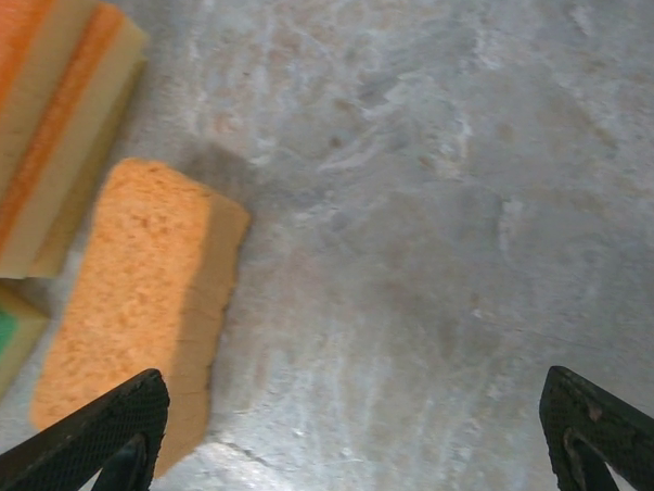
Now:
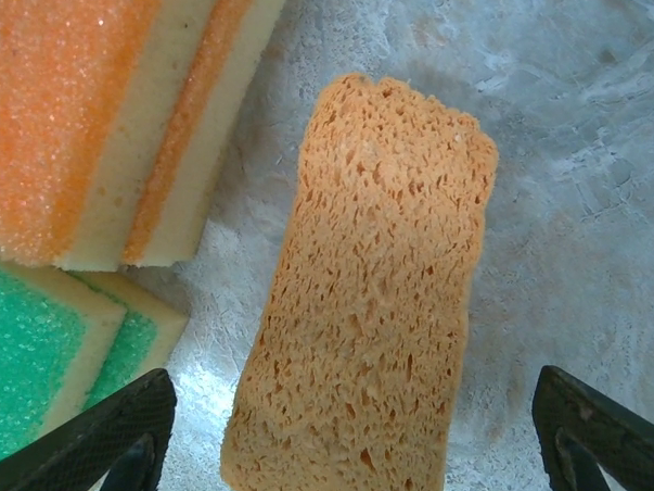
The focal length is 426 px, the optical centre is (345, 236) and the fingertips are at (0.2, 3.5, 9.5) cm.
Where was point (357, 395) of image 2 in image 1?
[118, 364]
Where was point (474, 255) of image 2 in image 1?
[192, 274]
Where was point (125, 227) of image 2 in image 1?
out of view
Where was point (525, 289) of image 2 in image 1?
[271, 303]
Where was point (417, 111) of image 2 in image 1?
[169, 181]
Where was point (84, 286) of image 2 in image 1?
out of view
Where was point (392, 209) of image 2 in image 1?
[150, 243]
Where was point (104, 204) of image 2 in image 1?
out of view
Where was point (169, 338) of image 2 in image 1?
[31, 332]
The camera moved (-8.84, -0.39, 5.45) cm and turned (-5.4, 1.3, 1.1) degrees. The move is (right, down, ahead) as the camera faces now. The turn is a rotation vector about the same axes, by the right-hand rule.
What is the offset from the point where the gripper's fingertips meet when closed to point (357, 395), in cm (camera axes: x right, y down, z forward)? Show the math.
Match in image 1: (118, 364)
Lens distortion: small
With the camera's turn undone = (118, 364) rotated by (5.4, -1.3, -1.1) degrees = (113, 327)
Shift in x = 113 - 357 = -244 px
Pixels from centre = 113 - 345 = -232 px
Depth = (focal length * move right - pixels from centre * move ahead) / shift = (426 * (-8.84) - (-232) * 5.45) / (-244) = (-3765.84 - (-1264.4)) / (-244) = -2501.44 / (-244) = 10.3 cm
Right of the camera = (x - centre x) * depth / focal length = (357 - 345) * 10.3 / 426 = 0.3 cm
Down from the camera = (y - centre y) * depth / focal length = (395 - 236) * 10.3 / 426 = 3.8 cm
From the fingertips = (right, down, depth) - fingertips = (0.3, 3.8, 10.3) - (0.2, 3.5, 9.5) = (0.1, 0.3, 0.8) cm
Between the fingers? maybe
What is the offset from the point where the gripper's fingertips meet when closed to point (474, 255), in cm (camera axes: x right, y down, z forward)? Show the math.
Match in image 1: (192, 274)
Lens distortion: small
With the camera's turn undone = (192, 274) rotated by (5.4, -1.3, -1.1) degrees = (182, 237)
Shift in x = 182 - 474 = -292 px
Pixels from centre = 182 - 345 = -163 px
Depth = (focal length * move right - pixels from centre * move ahead) / shift = (426 * (-8.84) - (-163) * 5.45) / (-292) = (-3765.84 - (-888.35)) / (-292) = -2877.49 / (-292) = 9.9 cm
Right of the camera = (x - centre x) * depth / focal length = (474 - 345) * 9.9 / 426 = 3.0 cm
Down from the camera = (y - centre y) * depth / focal length = (255 - 236) * 9.9 / 426 = 0.4 cm
From the fingertips = (right, down, depth) - fingertips = (3.0, 0.4, 9.9) - (0.2, 3.5, 9.5) = (2.8, -3.1, 0.4) cm
Between the fingers? no
